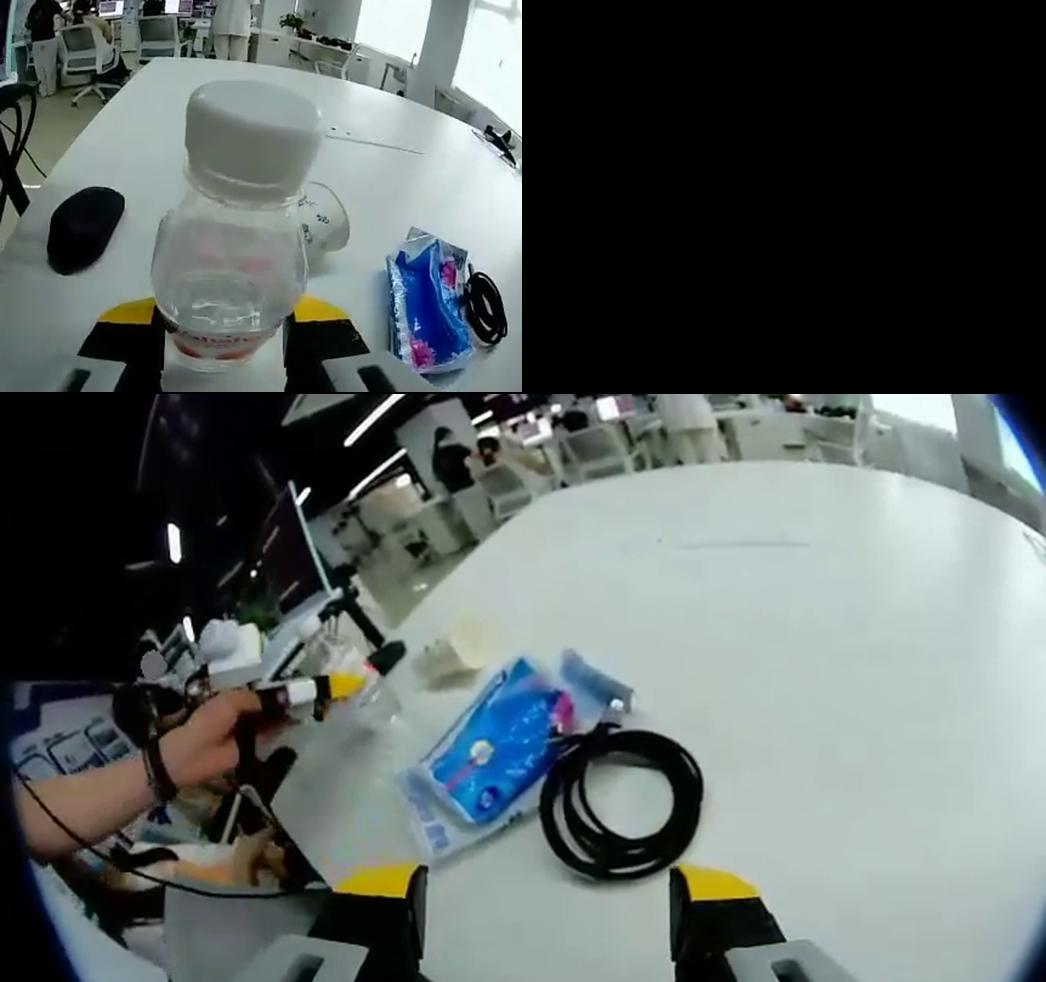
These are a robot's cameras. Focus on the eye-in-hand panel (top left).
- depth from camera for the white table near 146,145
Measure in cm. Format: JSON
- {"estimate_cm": 34}
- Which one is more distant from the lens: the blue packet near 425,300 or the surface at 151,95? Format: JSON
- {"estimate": "surface at 151,95"}
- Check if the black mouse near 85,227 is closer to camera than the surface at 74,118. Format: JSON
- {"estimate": true}
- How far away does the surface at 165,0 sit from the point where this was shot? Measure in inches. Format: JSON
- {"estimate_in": 92}
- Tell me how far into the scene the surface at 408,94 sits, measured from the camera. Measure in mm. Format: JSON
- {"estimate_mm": 1397}
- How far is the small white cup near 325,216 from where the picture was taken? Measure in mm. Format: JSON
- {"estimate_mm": 211}
